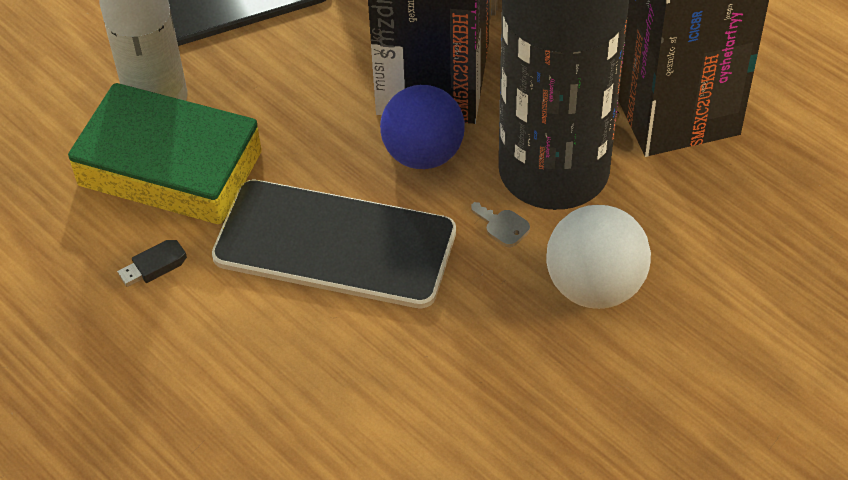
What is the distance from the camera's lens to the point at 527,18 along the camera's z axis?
0.91 meters

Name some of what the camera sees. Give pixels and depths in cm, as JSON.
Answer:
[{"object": "plug", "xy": [153, 262], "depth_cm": 101.3}, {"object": "phone", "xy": [335, 243], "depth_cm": 101.9}]

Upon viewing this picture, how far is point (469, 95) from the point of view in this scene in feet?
3.50

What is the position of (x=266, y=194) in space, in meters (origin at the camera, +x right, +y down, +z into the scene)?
(-0.105, -0.030, 1.045)

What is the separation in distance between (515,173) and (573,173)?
0.04 m

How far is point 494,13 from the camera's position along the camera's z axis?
115.1 cm

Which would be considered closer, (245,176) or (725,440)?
(725,440)

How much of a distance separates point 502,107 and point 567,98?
6.1 centimetres

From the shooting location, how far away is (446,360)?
972 millimetres

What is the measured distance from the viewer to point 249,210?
103.7 cm

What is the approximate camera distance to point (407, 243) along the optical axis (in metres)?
1.02

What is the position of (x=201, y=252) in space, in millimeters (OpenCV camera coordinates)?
(-146, 8, 1027)

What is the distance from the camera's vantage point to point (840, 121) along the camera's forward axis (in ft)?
3.55

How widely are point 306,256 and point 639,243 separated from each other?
21.6 cm

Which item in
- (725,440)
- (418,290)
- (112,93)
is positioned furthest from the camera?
(112,93)

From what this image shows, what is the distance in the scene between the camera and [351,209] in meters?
1.04

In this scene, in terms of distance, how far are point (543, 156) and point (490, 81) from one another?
0.13 metres
